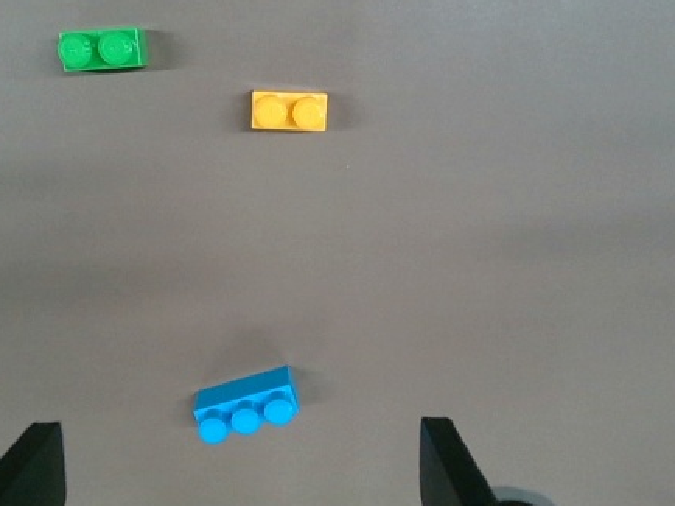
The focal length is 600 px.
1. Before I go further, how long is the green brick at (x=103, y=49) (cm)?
6.9 cm
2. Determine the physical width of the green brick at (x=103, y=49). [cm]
3.3 cm
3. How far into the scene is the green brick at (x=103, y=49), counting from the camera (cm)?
47.4 cm
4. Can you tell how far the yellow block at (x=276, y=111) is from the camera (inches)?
19.5 in
